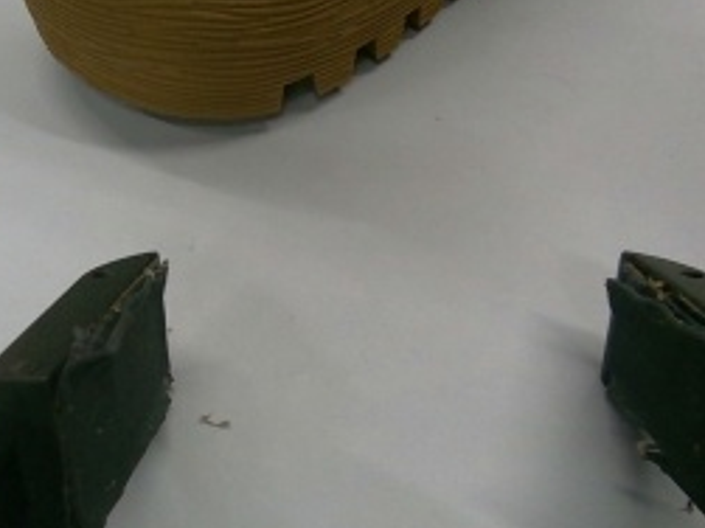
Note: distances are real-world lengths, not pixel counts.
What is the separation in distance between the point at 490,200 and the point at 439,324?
1.22 inches

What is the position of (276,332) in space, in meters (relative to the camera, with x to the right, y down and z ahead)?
(-0.014, 0.012, 0.109)

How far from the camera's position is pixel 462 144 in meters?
0.134

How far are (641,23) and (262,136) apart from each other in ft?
0.338

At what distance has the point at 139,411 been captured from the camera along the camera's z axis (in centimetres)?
7.8

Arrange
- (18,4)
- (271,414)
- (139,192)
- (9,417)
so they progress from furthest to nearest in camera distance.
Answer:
1. (18,4)
2. (139,192)
3. (271,414)
4. (9,417)

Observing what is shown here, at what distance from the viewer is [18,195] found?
125mm

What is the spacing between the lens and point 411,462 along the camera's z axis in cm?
9.7

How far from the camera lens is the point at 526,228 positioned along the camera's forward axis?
122 mm

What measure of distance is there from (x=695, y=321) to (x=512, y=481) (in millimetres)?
38

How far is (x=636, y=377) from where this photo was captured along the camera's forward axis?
8.2 centimetres

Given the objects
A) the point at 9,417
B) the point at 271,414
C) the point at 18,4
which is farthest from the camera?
the point at 18,4

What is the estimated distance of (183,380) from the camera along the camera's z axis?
103 mm

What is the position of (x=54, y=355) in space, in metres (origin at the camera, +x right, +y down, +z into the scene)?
(-0.031, 0.010, 0.063)

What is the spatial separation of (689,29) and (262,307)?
0.432 feet

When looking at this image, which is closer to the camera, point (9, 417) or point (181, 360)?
point (9, 417)

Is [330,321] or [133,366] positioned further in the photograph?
[330,321]

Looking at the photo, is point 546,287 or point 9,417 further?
point 546,287

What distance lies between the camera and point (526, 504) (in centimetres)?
9.4

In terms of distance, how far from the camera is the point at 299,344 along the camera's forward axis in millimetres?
108

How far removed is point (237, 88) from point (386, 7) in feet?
0.126

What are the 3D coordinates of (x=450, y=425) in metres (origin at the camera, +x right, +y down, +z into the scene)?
(0.016, 0.026, 0.100)

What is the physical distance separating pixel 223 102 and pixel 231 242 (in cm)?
3.0
